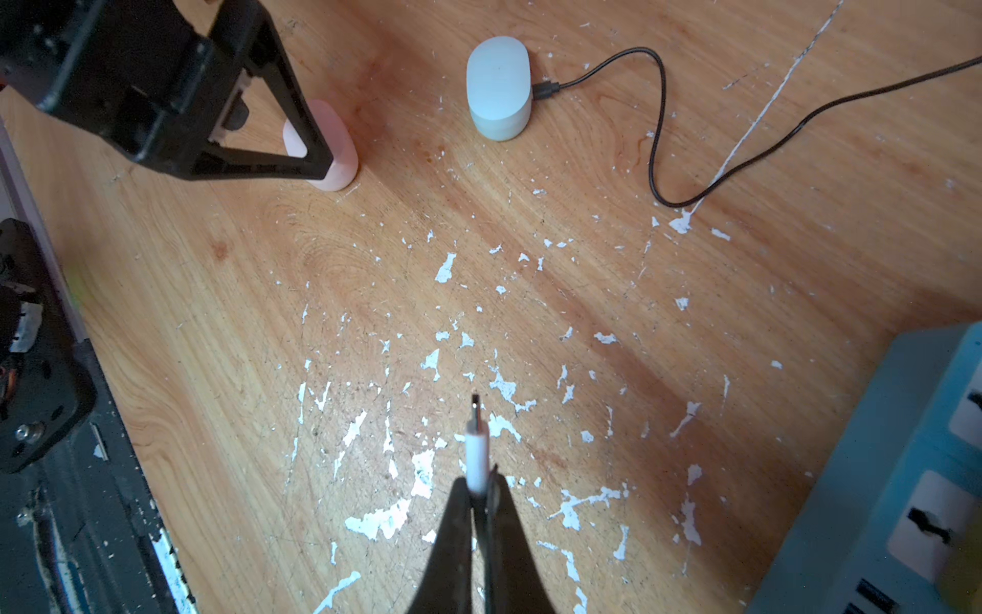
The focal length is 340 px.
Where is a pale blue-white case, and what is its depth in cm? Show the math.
Pixel: (499, 88)
Endpoints: (466, 91), (531, 86)
Span in pixels = √((531 − 466)² + (91 − 86)²) = 65 px
Real span ≈ 4.0 cm
Distance from the camera = focal length × real span ÷ span in pixels = 340 × 4.0 ÷ 65 = 20.9 cm
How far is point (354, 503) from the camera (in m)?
0.20
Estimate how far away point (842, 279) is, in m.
0.18
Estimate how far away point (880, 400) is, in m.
0.15
